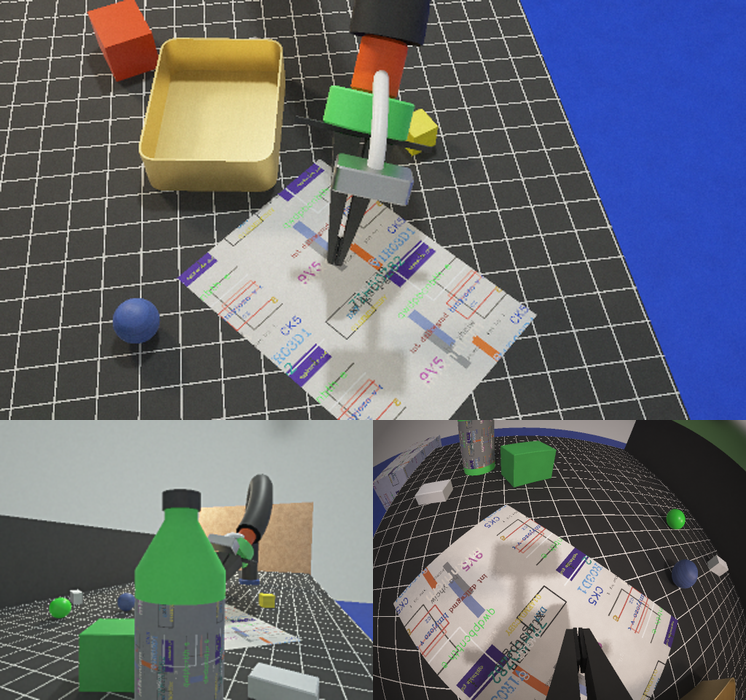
- farther target (the ball at pixel [684, 574], the bottle at pixel [477, 446]): the bottle
- the point at [620, 585] range from camera: 7.0 inches
- Euclidean distance the ball at pixel [684, 574] to the block at pixel [527, 462]: 11.2 inches
- the point at [511, 464] ↔ the bottle at pixel [477, 446] distance: 3.5 inches
- the block at pixel [527, 462] range from camera: 8.6 inches
- the point at [511, 464] camera range: 8.4 inches
- camera distance the point at [618, 526] minus the point at [574, 582]: 2.6 inches
- Euclidean the point at [469, 562]–the point at [425, 497]: 6.4 inches
